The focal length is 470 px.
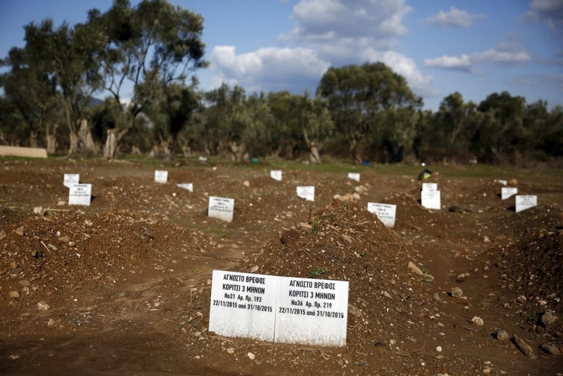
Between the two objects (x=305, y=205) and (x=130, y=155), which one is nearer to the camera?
(x=305, y=205)

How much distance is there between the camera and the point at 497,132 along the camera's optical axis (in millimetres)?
53188

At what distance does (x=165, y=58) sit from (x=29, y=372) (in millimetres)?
34318

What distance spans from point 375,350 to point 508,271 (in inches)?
170

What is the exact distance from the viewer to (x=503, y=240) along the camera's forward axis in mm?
11828

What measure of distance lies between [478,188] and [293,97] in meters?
28.2

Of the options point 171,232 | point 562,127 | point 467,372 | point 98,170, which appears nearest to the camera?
point 467,372

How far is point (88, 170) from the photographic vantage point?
76.3 ft

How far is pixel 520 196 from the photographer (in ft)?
52.6

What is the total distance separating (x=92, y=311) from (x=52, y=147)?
5394 cm

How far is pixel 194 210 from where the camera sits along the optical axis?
50.4 ft

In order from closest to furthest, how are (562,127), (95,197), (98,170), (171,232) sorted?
(171,232) < (95,197) < (98,170) < (562,127)

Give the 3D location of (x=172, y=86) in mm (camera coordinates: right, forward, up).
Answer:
(-8455, 36781, 7877)

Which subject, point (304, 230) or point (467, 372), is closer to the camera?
point (467, 372)

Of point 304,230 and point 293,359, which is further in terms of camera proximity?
point 304,230

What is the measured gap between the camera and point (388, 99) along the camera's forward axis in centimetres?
6000

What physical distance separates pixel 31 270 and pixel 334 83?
183ft

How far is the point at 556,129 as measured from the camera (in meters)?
53.0

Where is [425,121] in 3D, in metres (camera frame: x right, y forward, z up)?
(18.19, 59.53, 8.38)

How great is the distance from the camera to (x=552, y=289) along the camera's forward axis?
7.30m

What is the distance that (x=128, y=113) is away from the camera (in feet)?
118

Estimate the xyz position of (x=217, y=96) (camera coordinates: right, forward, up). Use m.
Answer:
(-6.78, 50.00, 9.72)

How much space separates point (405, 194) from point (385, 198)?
2.58 ft
